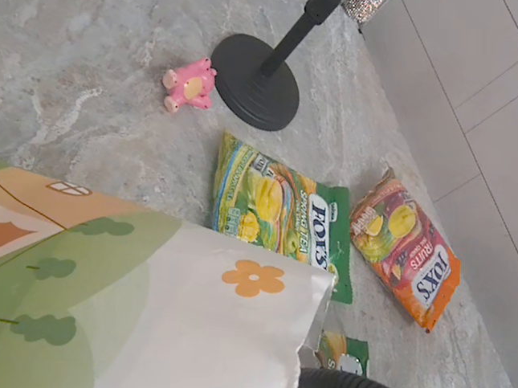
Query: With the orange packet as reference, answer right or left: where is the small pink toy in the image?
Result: left
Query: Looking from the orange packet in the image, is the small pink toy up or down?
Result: up
